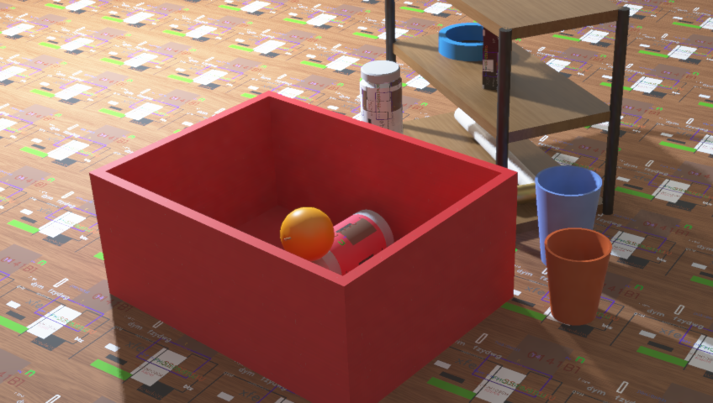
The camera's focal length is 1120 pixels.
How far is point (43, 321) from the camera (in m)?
1.35
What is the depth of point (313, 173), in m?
1.50
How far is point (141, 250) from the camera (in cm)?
130.7
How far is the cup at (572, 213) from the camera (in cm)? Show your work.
Real span ≈ 6.9 cm
Edge pixels: (538, 216), (595, 212)
Span in the image = √((595 - 538)² + (216 - 212)²) = 57 px
Distance = focal length × real span / span in the image = 1120 × 6.9 / 57 = 135.6 cm
